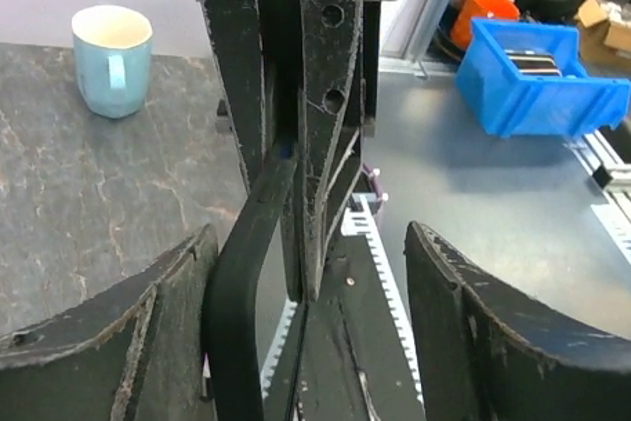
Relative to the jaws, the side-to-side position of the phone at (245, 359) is 1.5 centimetres left.
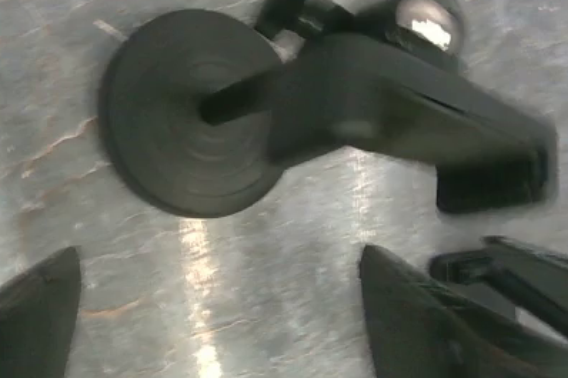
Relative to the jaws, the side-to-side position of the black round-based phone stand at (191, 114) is 1.6 centimetres left.
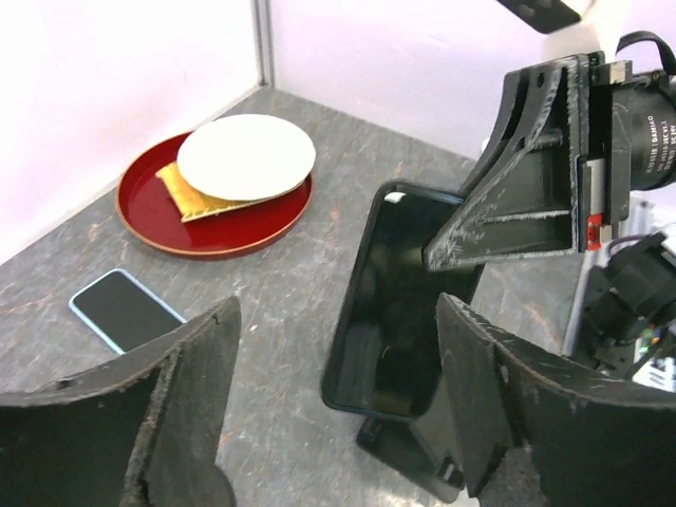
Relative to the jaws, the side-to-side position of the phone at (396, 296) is 3.1 centimetres right.
